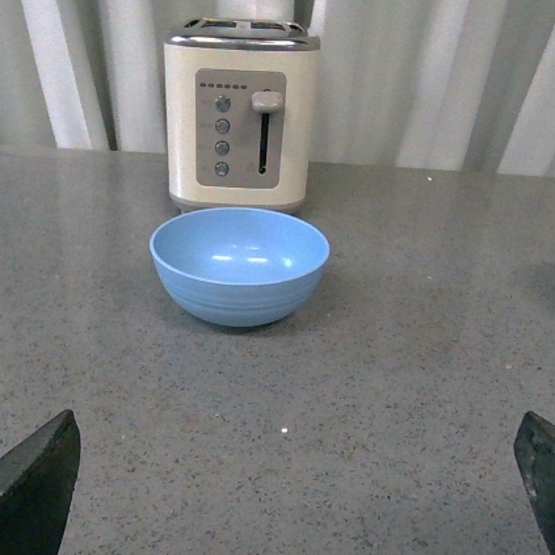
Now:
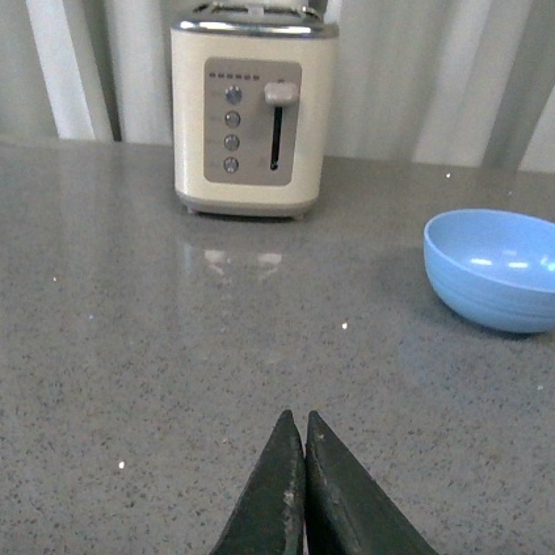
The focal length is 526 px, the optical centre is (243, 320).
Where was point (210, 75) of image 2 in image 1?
[201, 85]
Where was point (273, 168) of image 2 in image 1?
[261, 172]
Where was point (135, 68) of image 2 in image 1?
[130, 80]
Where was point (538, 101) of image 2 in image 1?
[514, 108]
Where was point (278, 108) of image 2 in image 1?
[265, 115]
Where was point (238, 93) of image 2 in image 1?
[227, 102]
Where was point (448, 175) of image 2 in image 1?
[429, 178]
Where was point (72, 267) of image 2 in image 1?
[73, 265]
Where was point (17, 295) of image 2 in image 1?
[22, 291]
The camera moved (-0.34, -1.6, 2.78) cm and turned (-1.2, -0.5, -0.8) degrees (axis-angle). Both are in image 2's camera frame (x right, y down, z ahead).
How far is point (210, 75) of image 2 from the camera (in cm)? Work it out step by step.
Same point in image 1: (201, 85)
Lens distortion: small
Without the rotation = (201, 85) rotated by (1.2, 0.5, 0.8) degrees = (209, 71)
Disparity in y = 71 - 75 = -4 px, too small to triangulate
Depth by eye ≈ 45.6 cm
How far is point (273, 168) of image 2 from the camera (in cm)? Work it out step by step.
Same point in image 1: (261, 172)
Lens distortion: small
Without the rotation = (261, 172) rotated by (1.2, 0.5, 0.8) degrees = (268, 160)
Disparity in y = 160 - 168 = -8 px, too small to triangulate
Depth by eye ≈ 50.0 cm
